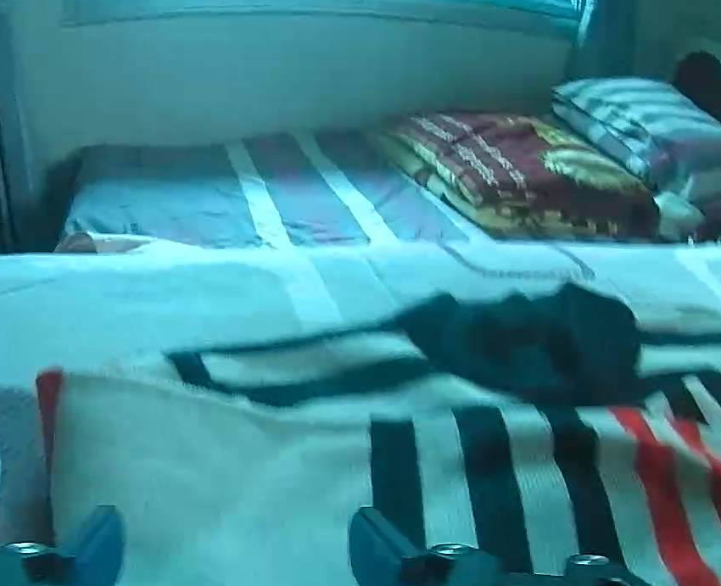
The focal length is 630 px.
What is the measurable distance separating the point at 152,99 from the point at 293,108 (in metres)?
0.405

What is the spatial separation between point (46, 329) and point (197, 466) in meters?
0.142

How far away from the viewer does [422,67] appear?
1.873m

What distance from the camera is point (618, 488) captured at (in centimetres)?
23.6

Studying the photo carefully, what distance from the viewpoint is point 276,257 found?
402 mm

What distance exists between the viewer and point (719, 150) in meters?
1.469

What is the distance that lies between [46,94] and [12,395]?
1563 mm

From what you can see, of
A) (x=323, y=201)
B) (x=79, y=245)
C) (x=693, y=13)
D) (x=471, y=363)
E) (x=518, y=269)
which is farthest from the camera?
(x=693, y=13)

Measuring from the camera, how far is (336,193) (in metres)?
1.431

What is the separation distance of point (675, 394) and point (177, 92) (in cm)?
163.0

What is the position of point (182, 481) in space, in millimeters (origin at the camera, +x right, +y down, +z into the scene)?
(-59, 64, 204)

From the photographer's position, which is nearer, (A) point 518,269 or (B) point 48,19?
(A) point 518,269

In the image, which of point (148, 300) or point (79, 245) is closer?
point (148, 300)

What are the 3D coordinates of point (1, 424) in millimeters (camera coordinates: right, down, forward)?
(-151, 54, 235)

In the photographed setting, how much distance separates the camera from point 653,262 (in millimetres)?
481

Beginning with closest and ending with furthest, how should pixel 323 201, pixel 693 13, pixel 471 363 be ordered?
pixel 471 363 → pixel 323 201 → pixel 693 13

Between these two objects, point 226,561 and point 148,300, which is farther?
point 148,300

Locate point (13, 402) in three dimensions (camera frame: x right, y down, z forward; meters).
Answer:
(-0.152, 0.046, 0.249)

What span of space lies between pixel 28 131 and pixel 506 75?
4.761ft

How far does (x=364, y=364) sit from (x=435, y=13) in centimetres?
179.0

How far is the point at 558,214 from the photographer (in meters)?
1.356

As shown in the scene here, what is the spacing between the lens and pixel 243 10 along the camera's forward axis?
1.641 m

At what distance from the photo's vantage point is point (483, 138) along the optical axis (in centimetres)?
148.4
